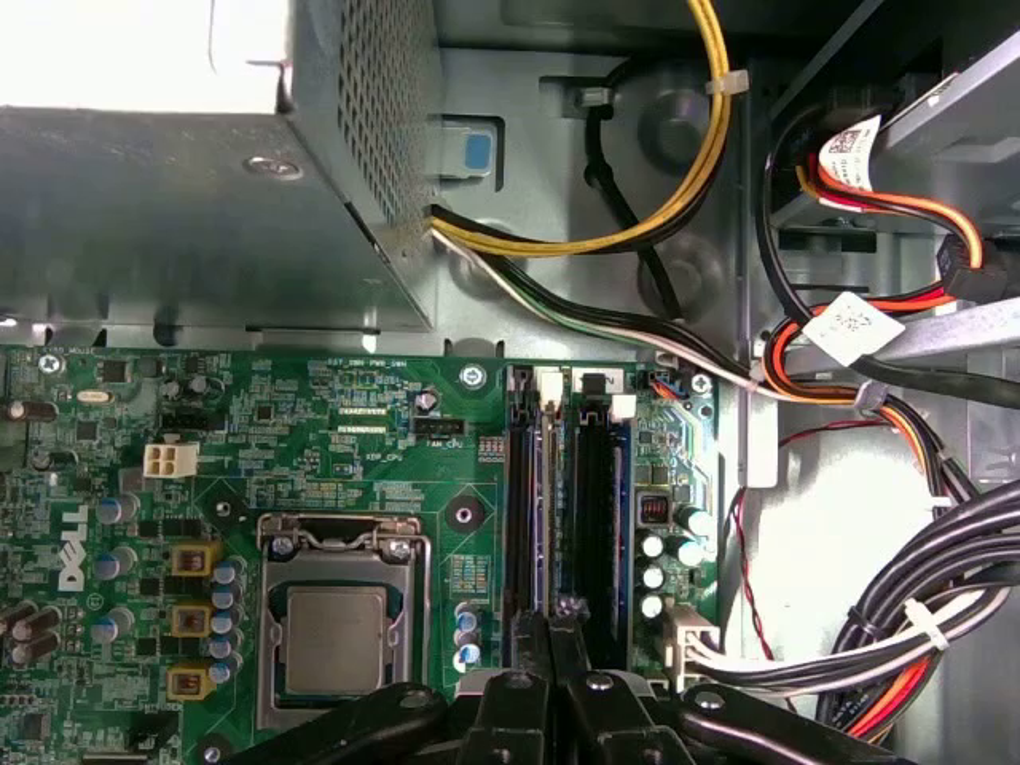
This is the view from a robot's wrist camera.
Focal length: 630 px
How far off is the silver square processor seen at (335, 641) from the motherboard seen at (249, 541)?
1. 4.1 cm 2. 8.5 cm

1

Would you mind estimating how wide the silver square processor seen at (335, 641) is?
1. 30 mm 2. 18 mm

1

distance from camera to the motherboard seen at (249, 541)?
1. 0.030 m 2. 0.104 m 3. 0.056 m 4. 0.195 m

4

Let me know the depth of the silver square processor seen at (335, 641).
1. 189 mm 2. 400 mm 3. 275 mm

1

